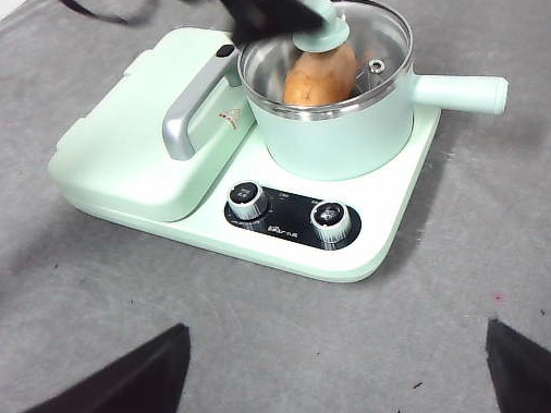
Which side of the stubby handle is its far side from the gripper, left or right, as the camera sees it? right
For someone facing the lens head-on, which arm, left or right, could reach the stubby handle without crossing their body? left
